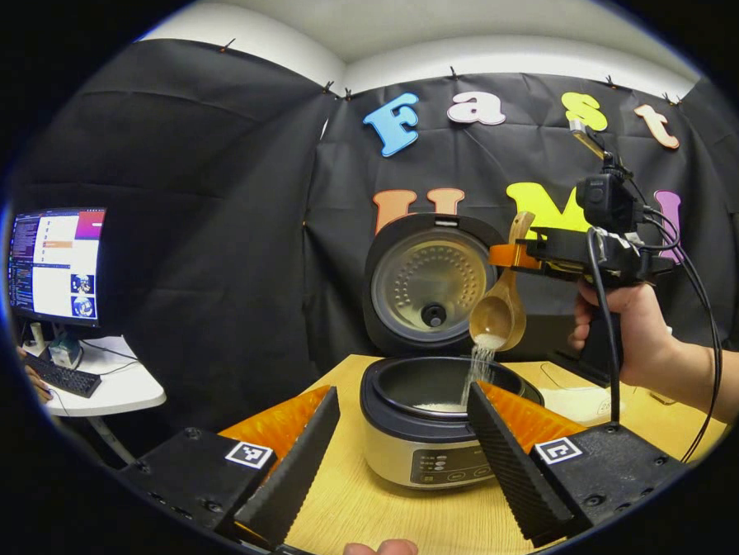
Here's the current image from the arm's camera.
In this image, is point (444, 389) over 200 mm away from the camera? yes
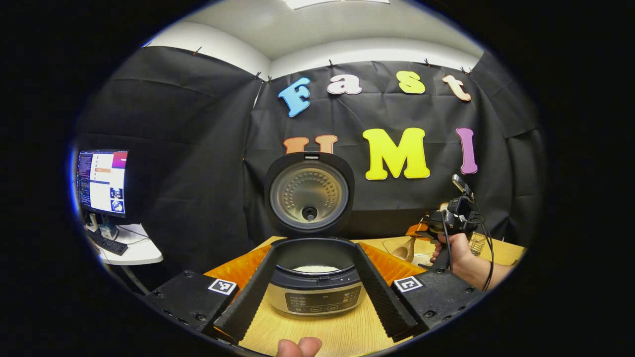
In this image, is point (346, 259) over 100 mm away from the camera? yes
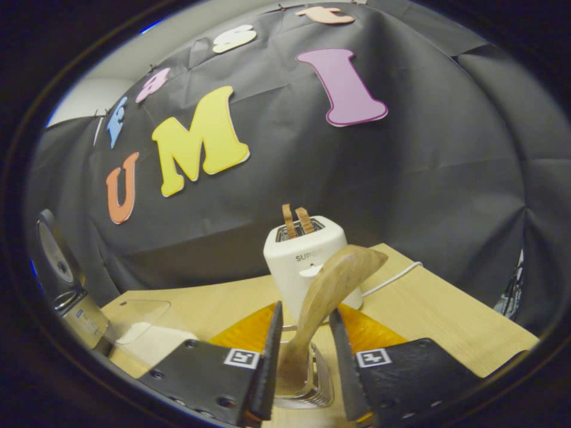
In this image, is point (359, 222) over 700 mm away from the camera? no
